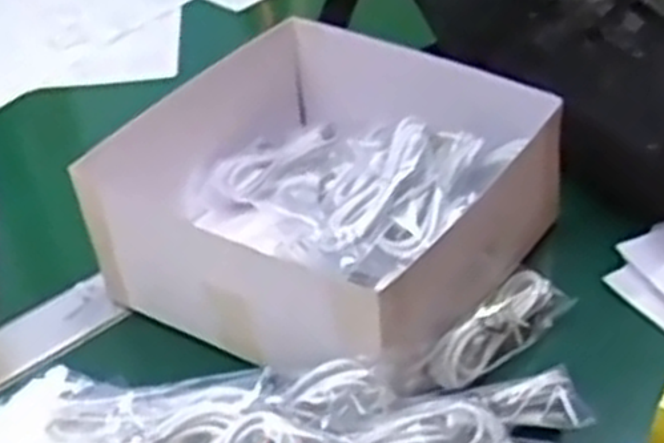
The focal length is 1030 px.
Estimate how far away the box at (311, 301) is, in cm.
61.1
